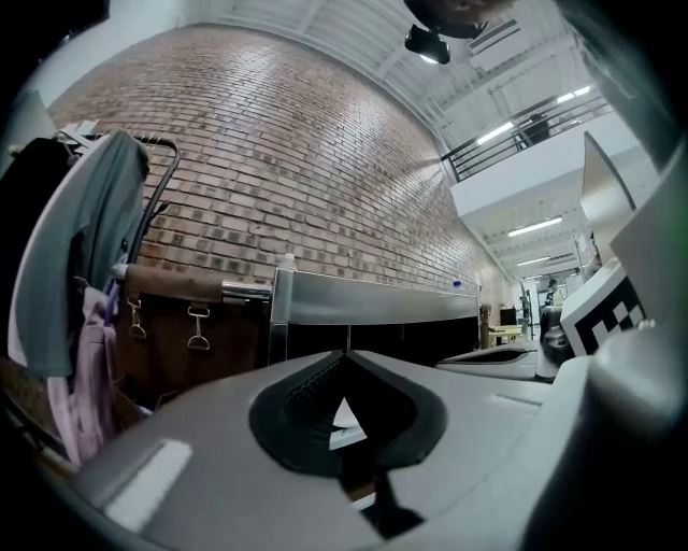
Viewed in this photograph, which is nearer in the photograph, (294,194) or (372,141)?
(294,194)

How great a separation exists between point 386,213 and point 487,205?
211.1 cm

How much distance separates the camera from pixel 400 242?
3.883 ft

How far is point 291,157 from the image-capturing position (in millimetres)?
807

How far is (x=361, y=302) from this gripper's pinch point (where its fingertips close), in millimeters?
170

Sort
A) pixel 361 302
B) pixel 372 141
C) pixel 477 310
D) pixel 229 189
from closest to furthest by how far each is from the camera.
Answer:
pixel 361 302
pixel 477 310
pixel 229 189
pixel 372 141

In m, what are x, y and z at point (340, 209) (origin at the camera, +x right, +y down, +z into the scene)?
(-0.019, -0.378, 0.926)

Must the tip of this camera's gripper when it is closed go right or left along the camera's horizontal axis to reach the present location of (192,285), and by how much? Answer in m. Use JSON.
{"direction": "left", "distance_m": 0.207}

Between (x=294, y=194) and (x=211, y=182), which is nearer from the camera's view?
(x=211, y=182)

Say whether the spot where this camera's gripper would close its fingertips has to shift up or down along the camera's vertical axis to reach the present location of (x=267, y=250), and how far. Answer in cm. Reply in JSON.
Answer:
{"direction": "up", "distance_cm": 15.1}

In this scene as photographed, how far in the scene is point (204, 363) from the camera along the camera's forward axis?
6.92 inches

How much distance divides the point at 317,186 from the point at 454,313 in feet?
2.96

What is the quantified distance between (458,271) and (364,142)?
179.9 cm

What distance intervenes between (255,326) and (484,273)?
3891 mm

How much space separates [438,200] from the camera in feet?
6.18

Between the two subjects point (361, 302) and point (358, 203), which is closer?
point (361, 302)

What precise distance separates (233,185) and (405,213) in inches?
50.05

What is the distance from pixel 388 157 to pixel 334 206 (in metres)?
1.05

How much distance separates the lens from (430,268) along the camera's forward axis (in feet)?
4.51

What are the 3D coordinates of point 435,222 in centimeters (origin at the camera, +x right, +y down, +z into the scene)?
(105.3, -57.7, 166.2)

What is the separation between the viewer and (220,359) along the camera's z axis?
0.19 m

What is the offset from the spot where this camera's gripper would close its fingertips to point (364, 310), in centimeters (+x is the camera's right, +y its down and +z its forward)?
(3.0, 1.3, 16.9)

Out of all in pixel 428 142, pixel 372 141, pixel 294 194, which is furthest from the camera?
pixel 428 142

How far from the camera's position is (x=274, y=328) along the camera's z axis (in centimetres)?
20.8

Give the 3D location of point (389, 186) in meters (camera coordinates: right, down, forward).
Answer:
(0.399, -0.744, 1.278)

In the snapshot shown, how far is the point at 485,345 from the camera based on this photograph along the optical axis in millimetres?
547

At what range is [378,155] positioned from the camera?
4.318 ft
